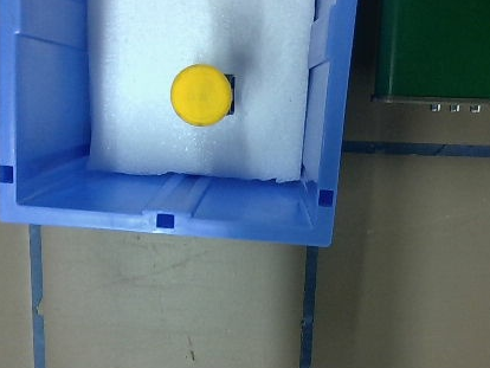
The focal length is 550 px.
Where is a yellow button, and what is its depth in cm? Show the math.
Position in the image: (202, 92)
Endpoints: (201, 64), (201, 126)
Apparent span = 126 - 64 = 62 px
Real span ≈ 3.8 cm
Distance = focal length · real span / apparent span = 550 · 3.8 / 62 = 33.7 cm
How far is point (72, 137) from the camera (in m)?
0.402
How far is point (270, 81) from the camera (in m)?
0.414
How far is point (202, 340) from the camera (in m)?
0.492
